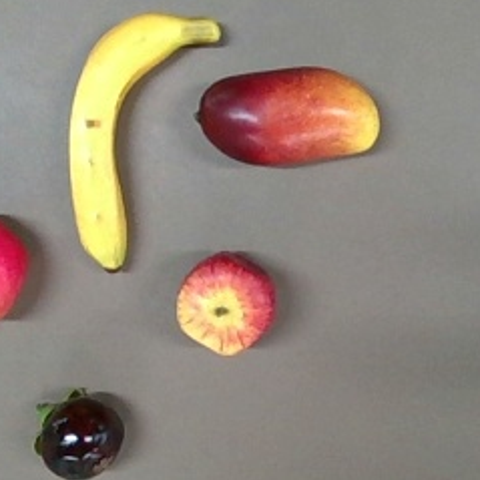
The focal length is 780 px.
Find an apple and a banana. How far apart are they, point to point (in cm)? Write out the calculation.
Apple: pixel (223, 306), depth ≈ 52.2 cm
Banana: pixel (107, 133), depth ≈ 54.3 cm
Difference across the image ≈ 14.4 cm
Depth difference = 54.3 − 52.2 = 2.1 cm
Total distance = √(difference across the image² + depth difference²) = √(14.4² + 2.1²) = 14.6 cm
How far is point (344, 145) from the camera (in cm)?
52.6
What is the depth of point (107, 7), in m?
0.563
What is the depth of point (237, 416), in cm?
59.0
